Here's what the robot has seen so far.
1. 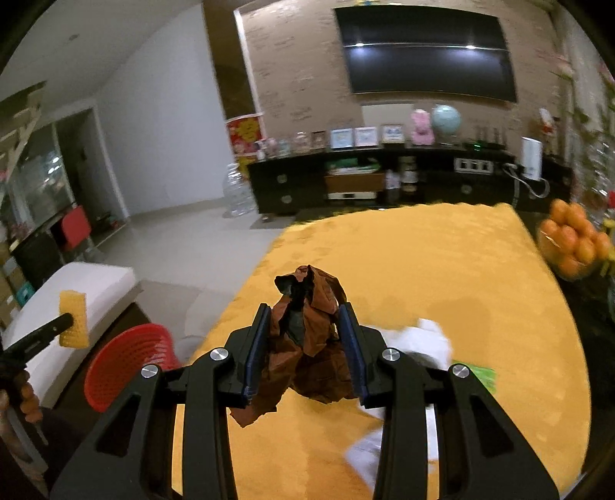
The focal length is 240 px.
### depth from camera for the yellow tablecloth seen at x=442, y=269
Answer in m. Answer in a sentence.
The camera is separated from the yellow tablecloth seen at x=442, y=269 by 0.359m.

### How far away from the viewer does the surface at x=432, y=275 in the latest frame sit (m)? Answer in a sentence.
In camera coordinates, the surface at x=432, y=275 in the latest frame has a depth of 0.353m.

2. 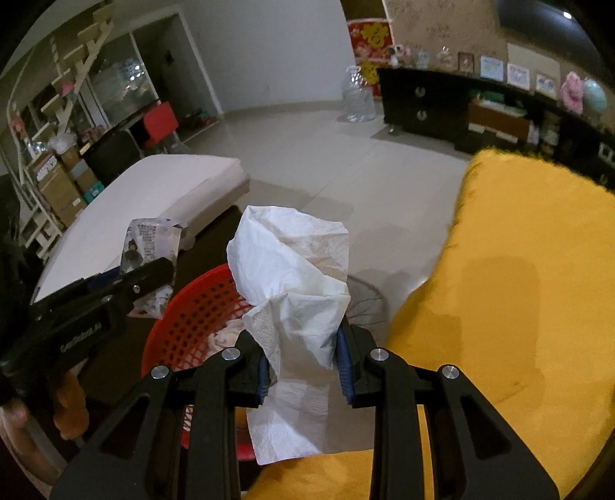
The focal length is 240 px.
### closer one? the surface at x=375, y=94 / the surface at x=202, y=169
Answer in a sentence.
In the depth comparison of the surface at x=375, y=94 and the surface at x=202, y=169, the closer one is the surface at x=202, y=169.

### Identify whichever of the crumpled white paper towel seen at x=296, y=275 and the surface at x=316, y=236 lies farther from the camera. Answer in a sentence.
Of the crumpled white paper towel seen at x=296, y=275 and the surface at x=316, y=236, the one with the larger depth is the surface at x=316, y=236.

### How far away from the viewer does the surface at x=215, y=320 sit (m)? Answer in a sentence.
The estimated depth of the surface at x=215, y=320 from the camera is 0.279m.

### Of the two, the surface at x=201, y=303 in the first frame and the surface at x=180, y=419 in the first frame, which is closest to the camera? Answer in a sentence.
Checking the surface at x=201, y=303 in the first frame against the surface at x=180, y=419 in the first frame, the one with less depth is the surface at x=180, y=419 in the first frame.

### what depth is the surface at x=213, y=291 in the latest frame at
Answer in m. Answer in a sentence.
Relative to the camera, the surface at x=213, y=291 in the latest frame sits at a depth of 0.269m.

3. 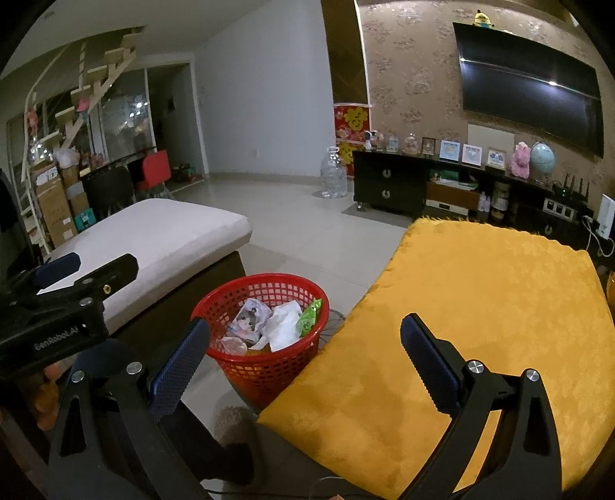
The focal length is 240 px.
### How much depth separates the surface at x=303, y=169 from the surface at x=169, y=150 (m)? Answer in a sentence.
The depth of the surface at x=169, y=150 exceeds that of the surface at x=303, y=169 by 1.589m.

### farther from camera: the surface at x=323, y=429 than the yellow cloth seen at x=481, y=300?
No.

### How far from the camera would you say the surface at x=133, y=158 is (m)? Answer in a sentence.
From the look of it, the surface at x=133, y=158 is 2.138m from the camera.

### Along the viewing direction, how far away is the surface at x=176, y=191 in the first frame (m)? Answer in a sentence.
From where the picture was taken, the surface at x=176, y=191 in the first frame is about 2.408m away.

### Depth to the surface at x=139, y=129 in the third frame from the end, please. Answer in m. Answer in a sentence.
Measured from the camera, the surface at x=139, y=129 in the third frame from the end is 2.043m away.

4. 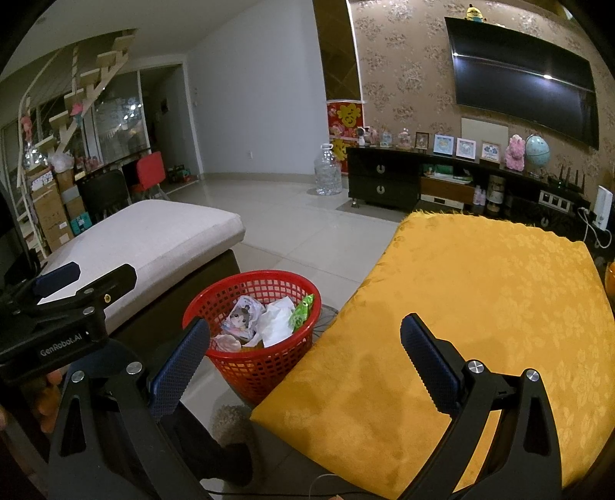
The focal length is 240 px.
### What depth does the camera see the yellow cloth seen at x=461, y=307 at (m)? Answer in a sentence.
From the lens, the yellow cloth seen at x=461, y=307 is about 0.294m away.

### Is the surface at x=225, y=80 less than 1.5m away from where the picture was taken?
No.

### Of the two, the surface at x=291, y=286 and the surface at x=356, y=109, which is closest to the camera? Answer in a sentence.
Looking at the surface at x=291, y=286 and the surface at x=356, y=109, the camera sits closer to the surface at x=291, y=286.

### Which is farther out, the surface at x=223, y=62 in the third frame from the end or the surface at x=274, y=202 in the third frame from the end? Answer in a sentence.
Depth comparison of the surface at x=223, y=62 in the third frame from the end and the surface at x=274, y=202 in the third frame from the end: the farther is the surface at x=223, y=62 in the third frame from the end.

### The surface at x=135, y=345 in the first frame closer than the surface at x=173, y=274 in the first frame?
Yes.

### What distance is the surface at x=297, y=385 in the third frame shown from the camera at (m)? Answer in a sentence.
The distance between the lens and the surface at x=297, y=385 in the third frame shown is 0.240m.

